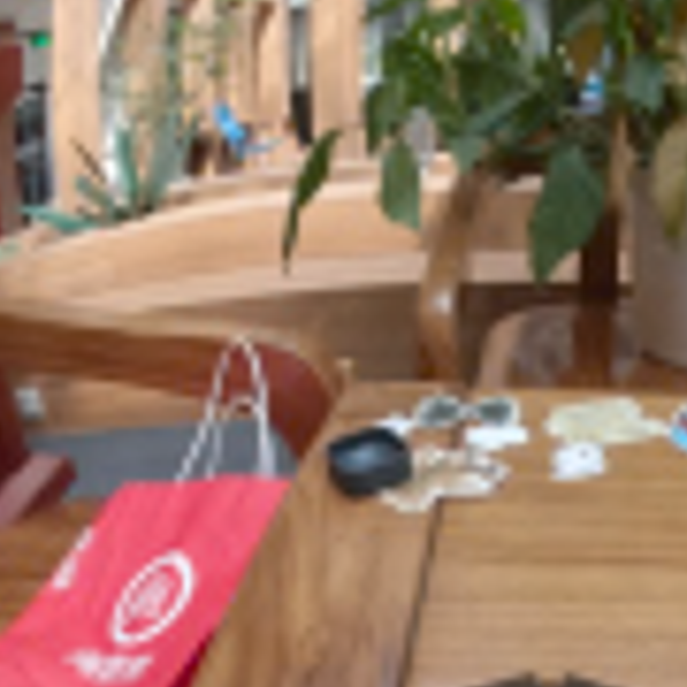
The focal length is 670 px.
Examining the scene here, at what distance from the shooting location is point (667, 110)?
634 millimetres

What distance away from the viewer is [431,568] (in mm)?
274

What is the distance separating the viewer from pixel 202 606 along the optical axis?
42.9cm

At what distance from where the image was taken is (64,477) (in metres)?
1.473

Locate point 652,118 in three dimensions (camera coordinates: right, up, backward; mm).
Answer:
(306, 264, -646)

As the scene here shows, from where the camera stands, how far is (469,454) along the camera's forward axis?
35.2cm

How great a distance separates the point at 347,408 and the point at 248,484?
0.458 feet

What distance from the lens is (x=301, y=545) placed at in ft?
0.989

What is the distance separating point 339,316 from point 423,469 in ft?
3.970

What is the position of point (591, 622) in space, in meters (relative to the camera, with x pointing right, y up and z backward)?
(0.094, -0.106, -0.228)

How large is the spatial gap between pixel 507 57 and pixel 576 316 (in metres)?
0.431

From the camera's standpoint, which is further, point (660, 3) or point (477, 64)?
point (477, 64)

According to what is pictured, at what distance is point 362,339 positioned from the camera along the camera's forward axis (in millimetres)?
1551

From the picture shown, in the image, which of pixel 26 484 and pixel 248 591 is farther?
pixel 26 484

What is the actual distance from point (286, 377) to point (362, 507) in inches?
11.00

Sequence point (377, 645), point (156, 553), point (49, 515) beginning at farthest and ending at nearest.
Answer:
1. point (49, 515)
2. point (156, 553)
3. point (377, 645)

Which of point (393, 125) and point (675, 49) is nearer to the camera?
point (675, 49)

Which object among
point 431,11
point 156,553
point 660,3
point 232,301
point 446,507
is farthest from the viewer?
point 232,301

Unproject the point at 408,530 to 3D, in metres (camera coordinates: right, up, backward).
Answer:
(0.029, -0.086, -0.299)

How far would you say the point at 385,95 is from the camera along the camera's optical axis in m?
0.883

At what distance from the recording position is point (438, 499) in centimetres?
32.1

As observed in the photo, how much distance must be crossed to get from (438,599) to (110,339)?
482 mm

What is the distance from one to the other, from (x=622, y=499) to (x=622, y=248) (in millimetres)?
867
